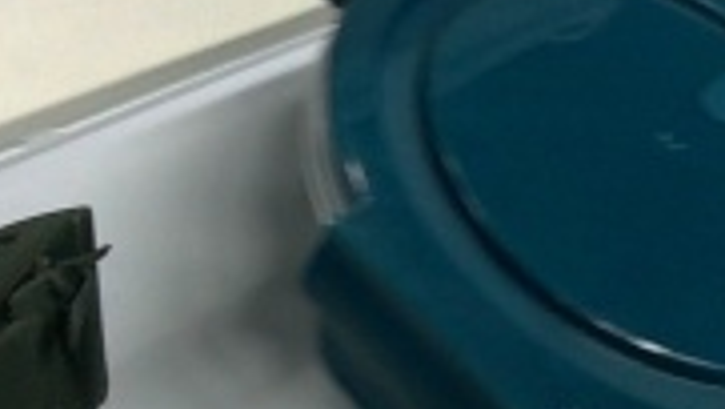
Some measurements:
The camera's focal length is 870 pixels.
(1) The point at (714, 406) is how far from the camera (cm)? Return JSON.
Solution: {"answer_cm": 14.8}
(2) So which is further, the point at (266, 402) or the point at (374, 318)? Return JSON.
Solution: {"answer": "point at (266, 402)"}
(3) Which has more distance from the camera: the point at (478, 178) or the point at (310, 2)? Return JSON.
Solution: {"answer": "point at (310, 2)"}
(4) how far apart the point at (266, 402) and the point at (662, 158)
Answer in cm. Return JSON.
Solution: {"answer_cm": 10.2}
(5) From where this photo was taken, how far away is the point at (662, 158) (cm)? Return JSON.
Solution: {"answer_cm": 18.3}
(6) Tell me how far into the scene the point at (474, 106) sits, measured from the camera. Answer in cm. Return JSON.
Solution: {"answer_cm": 17.6}
